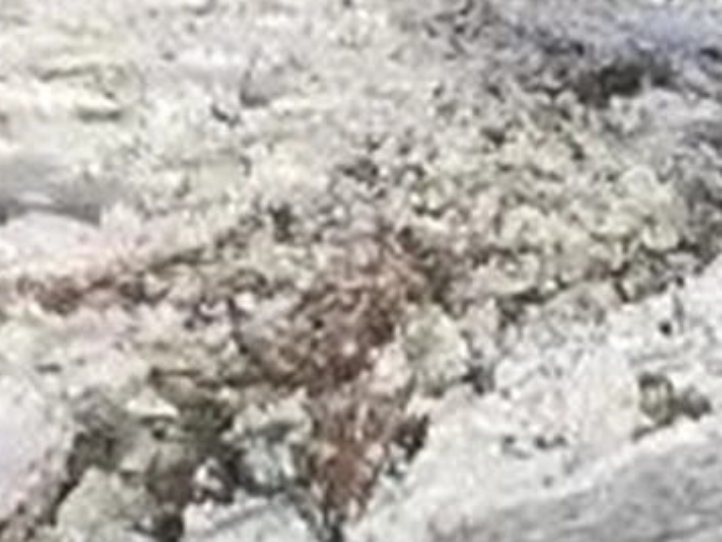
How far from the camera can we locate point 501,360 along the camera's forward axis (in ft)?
27.0

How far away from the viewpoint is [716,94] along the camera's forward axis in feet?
39.8

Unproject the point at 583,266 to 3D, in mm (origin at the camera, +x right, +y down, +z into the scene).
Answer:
(671, -13, 9367)

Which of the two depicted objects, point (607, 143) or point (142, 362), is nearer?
point (142, 362)

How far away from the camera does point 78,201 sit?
987cm

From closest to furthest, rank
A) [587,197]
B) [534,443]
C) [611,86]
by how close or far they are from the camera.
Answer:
[534,443], [587,197], [611,86]

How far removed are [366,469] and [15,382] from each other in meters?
1.23

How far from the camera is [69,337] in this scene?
836cm

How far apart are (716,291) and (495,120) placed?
2442 mm

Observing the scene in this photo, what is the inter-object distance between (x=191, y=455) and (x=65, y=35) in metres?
5.50

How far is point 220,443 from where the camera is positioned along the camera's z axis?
754cm

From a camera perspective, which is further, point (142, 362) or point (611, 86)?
point (611, 86)

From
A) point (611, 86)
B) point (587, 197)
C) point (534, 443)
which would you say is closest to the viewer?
point (534, 443)

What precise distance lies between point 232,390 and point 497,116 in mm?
3646

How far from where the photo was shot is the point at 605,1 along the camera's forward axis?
14.4 metres

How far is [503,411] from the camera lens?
7798 millimetres

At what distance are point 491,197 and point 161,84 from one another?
211 centimetres

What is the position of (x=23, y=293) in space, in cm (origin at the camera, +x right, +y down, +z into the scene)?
(-96, 7, 875)

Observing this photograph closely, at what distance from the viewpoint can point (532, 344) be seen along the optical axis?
8.42 meters

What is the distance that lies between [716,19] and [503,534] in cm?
735

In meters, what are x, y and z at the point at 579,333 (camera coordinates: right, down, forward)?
(0.60, 0.17, 8.55)

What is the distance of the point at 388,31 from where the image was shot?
13116 millimetres

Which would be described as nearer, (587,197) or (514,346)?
(514,346)
